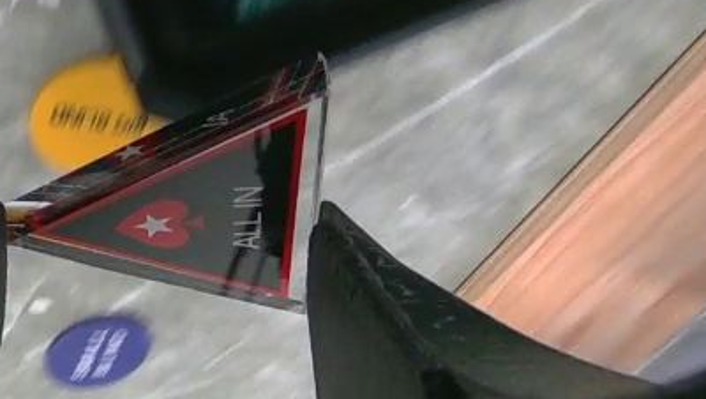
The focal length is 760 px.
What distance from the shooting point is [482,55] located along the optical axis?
1.074 feet

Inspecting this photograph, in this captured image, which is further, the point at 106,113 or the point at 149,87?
the point at 106,113

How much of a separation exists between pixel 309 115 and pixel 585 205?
30.6 centimetres

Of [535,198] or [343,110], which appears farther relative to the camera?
[535,198]

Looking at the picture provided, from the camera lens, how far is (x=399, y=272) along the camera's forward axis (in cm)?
11.1

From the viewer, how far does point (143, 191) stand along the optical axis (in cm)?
13.6

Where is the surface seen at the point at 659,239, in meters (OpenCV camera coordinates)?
(0.170, 0.021, 0.482)

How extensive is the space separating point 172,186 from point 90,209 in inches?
0.62

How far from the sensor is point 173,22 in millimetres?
201

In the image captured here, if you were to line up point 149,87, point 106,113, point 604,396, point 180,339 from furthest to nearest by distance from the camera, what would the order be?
1. point 180,339
2. point 106,113
3. point 149,87
4. point 604,396

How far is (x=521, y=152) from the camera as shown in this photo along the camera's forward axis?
15.17 inches

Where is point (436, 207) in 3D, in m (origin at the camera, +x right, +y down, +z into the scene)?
(0.038, 0.003, 0.383)

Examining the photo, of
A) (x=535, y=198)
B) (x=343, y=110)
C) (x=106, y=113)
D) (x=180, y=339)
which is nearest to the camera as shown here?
(x=106, y=113)

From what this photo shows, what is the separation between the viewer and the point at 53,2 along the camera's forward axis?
218 mm

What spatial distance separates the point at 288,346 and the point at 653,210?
213 mm

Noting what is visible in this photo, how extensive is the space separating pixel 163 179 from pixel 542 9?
0.232m

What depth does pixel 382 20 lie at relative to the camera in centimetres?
22.8

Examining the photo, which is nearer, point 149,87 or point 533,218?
point 149,87

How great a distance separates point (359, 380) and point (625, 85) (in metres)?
0.322

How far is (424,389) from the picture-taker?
0.244 ft

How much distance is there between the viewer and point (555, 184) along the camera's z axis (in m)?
0.417

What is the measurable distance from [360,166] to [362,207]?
1.03 inches

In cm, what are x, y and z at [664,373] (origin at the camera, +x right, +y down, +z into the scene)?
(22.8, 12.8, 64.6)
